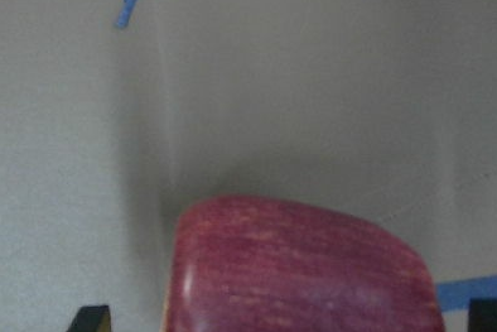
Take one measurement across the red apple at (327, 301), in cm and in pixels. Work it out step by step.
Real size ≈ 6.7 cm
Endpoints: (168, 301), (435, 301)
Size in the image = 435 - 168 = 267 px
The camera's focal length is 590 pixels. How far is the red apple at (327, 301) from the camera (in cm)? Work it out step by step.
Depth = focal length * real size / size in the image = 590 * 6.7 / 267 = 14.8 cm
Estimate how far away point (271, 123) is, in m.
0.187
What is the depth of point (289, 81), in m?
0.187
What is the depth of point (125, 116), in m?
0.184
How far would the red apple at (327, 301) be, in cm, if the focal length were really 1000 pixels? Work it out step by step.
Depth = focal length * real size / size in the image = 1000 * 6.7 / 267 = 25.1 cm
